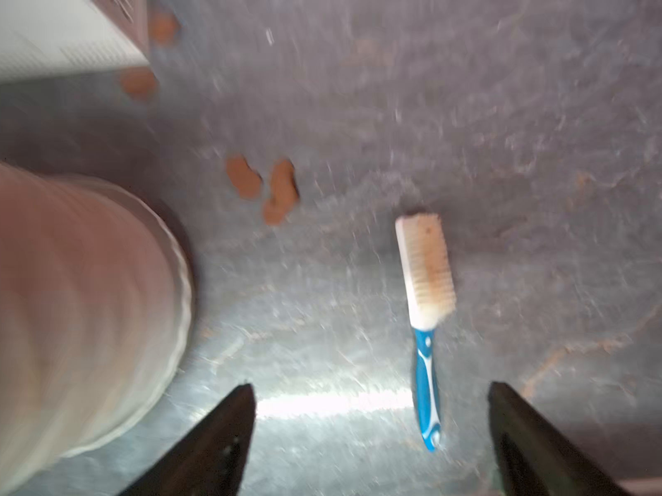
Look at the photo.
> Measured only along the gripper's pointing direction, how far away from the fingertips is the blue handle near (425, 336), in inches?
5.0
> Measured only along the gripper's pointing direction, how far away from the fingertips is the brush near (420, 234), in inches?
6.1
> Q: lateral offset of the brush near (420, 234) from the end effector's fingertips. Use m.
right: 0.043
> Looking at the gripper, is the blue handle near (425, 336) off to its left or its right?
right
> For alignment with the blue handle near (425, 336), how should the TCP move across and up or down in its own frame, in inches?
right: 2.0, then down: 3.6
